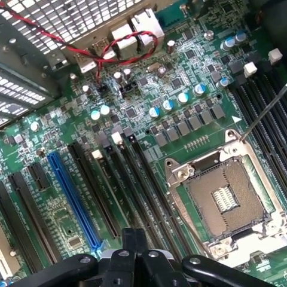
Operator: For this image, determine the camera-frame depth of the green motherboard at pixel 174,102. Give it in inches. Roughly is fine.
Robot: 8
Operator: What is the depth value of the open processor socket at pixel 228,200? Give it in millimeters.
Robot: 198
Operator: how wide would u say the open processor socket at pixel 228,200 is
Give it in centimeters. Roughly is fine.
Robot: 8
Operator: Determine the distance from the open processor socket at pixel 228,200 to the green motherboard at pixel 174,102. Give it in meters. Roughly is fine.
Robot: 0.10
